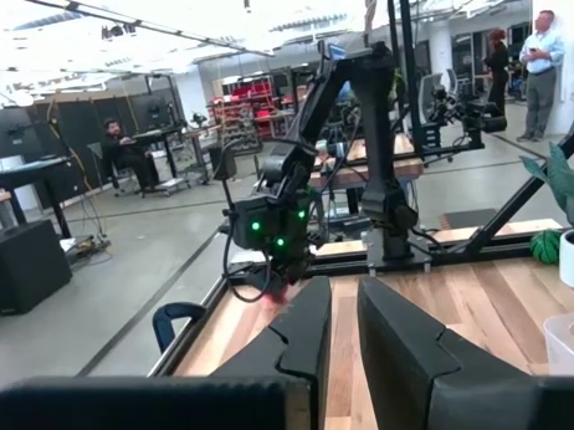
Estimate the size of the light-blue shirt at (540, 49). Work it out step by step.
True size ≈ 38.2 cm
Endpoints: (535, 34), (548, 69)
Size in pixels = √((548 − 535)² + (69 − 34)²) = 37 px
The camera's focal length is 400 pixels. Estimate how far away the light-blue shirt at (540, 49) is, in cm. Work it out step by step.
Distance from the camera = focal length × true size ÷ size in pixels = 400 × 38.2 ÷ 37 = 413.0 cm
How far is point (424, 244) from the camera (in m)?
0.816
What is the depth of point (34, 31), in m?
4.537
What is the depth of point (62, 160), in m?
3.547
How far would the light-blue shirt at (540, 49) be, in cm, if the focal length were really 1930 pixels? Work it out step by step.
Distance from the camera = focal length × true size ÷ size in pixels = 1930 × 38.2 ÷ 37 = 1992.6 cm
